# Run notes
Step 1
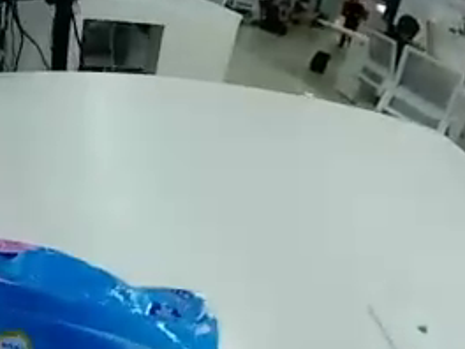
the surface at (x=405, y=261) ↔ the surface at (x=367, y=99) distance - 3248 mm
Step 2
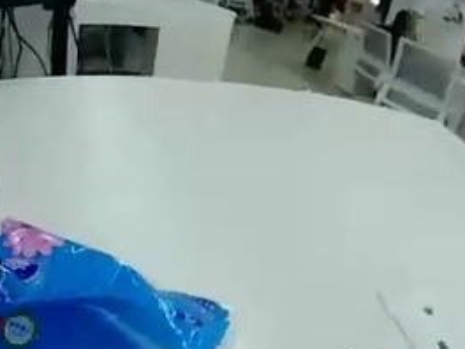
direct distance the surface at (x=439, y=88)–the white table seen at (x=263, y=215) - 2589 mm
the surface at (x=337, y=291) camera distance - 246 mm
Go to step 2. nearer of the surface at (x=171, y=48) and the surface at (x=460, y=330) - The surface at (x=460, y=330)
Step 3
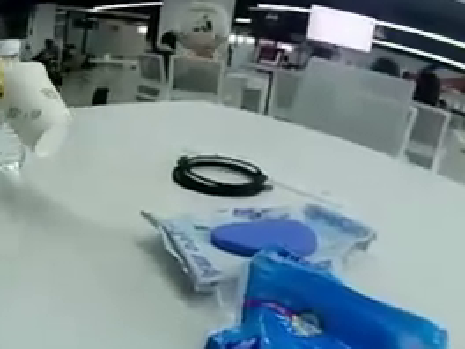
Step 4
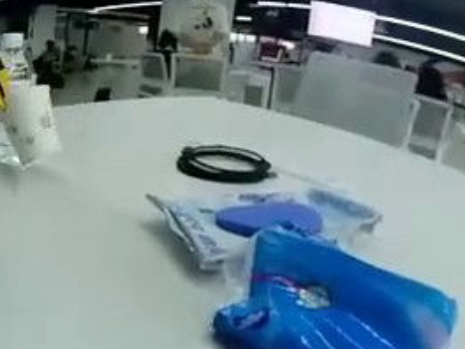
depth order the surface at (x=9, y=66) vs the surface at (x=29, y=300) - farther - The surface at (x=9, y=66)
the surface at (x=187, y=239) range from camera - 279 mm
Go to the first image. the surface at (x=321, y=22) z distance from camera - 4844 mm
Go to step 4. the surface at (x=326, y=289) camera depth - 207 mm
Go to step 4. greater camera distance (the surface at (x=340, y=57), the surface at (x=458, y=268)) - The surface at (x=340, y=57)
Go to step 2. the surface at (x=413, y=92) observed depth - 2468 mm
